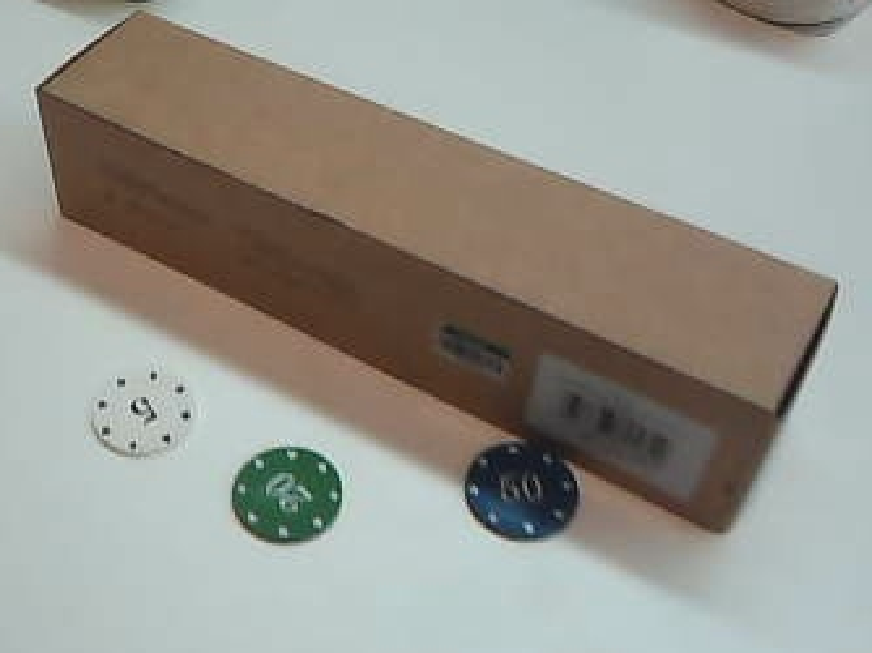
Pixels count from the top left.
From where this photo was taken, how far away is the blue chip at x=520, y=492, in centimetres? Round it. 41 cm from the camera.
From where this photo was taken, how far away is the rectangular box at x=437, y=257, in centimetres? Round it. 40 cm from the camera.
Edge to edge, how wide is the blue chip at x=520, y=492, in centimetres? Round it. My estimate is 4 cm.
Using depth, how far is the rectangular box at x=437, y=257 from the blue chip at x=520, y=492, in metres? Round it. It's about 0.09 m.
